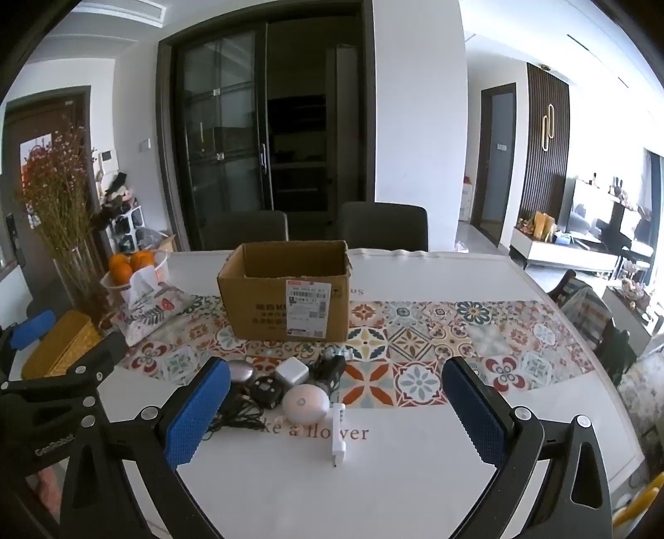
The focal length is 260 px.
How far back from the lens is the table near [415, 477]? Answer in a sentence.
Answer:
From the lens, the table near [415, 477] is about 0.266 m away.
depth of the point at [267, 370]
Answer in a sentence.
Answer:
From where the picture was taken, the point at [267, 370] is about 0.438 m away.
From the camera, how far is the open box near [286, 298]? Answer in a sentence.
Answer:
Judging by eye, the open box near [286, 298] is 0.438 m from the camera.
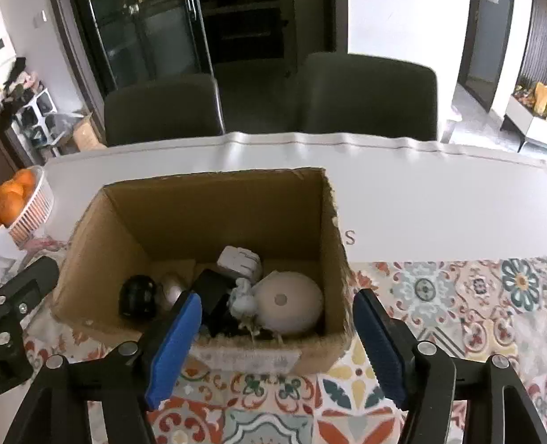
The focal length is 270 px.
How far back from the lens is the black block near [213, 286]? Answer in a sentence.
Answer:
From the lens, the black block near [213, 286] is about 0.302 m away.
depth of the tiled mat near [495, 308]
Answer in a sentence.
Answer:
From where the picture was taken, the tiled mat near [495, 308] is about 0.270 m away.
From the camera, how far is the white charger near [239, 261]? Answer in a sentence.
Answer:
Judging by eye, the white charger near [239, 261] is 0.300 m from the camera.
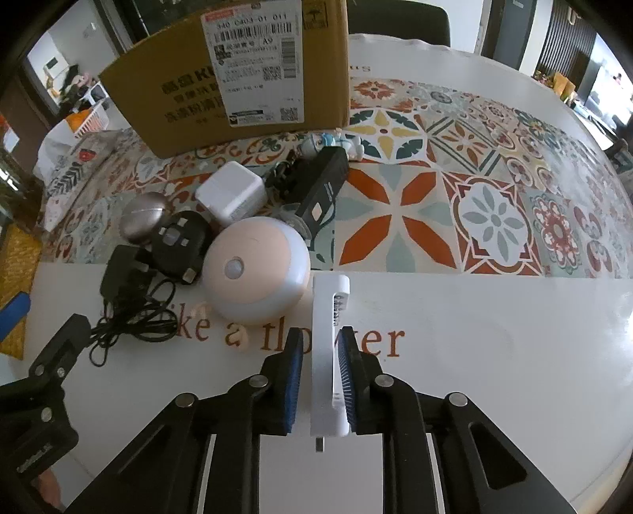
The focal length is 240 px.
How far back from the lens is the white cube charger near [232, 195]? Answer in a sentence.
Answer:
From the lens, the white cube charger near [232, 195] is about 0.161 m away.
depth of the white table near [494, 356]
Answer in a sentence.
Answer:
From where the picture was taken, the white table near [494, 356] is about 0.131 m away.
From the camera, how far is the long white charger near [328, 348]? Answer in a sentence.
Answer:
Judging by eye, the long white charger near [328, 348] is 0.101 m from the camera.
